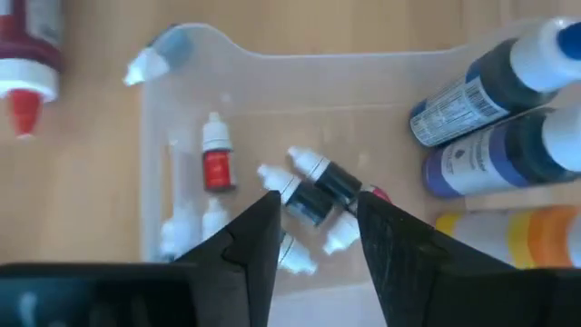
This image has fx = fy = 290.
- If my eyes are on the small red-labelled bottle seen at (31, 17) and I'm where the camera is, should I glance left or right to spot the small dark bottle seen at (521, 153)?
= right
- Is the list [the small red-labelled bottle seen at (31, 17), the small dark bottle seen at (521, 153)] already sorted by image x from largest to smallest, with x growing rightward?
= no
